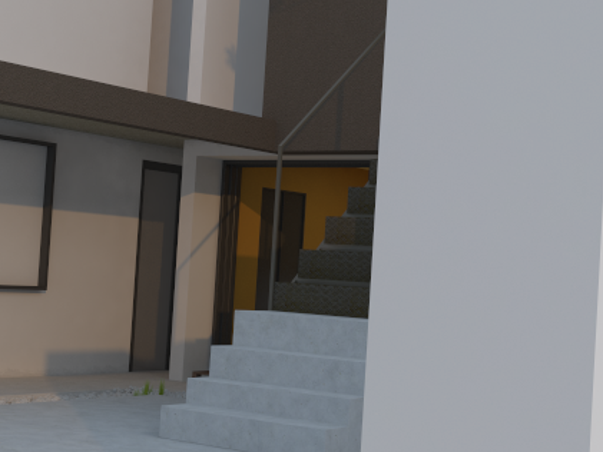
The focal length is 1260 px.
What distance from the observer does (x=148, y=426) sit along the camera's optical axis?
25.2 ft

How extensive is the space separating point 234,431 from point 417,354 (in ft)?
15.1

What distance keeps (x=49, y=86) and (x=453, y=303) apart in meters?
6.61

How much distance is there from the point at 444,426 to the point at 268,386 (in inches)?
188

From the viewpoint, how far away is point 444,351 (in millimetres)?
2401

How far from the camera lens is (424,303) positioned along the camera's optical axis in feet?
7.98

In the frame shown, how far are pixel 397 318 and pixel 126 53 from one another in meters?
9.79

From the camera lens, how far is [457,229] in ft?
7.88

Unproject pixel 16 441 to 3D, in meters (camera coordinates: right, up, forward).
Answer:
(-1.51, -1.15, 6.80)

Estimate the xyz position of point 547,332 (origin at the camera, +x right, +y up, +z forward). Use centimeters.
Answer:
(45, -19, 227)

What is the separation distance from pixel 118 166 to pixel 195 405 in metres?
4.93

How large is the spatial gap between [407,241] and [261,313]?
518cm

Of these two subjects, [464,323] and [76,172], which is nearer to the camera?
[464,323]

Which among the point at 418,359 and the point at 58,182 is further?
the point at 58,182

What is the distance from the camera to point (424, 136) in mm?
2459

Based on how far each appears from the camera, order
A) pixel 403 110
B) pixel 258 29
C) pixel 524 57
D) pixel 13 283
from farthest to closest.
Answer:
pixel 258 29 → pixel 13 283 → pixel 403 110 → pixel 524 57

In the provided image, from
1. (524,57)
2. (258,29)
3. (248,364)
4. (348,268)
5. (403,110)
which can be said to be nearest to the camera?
(524,57)

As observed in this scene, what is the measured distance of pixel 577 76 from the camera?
7.45ft

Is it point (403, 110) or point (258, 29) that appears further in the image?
point (258, 29)

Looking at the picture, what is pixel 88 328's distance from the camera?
11.6m

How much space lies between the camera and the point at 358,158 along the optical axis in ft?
35.1

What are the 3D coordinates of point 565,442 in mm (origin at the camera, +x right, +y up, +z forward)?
(471, -388, 2238)

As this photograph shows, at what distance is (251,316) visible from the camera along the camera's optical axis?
25.1ft
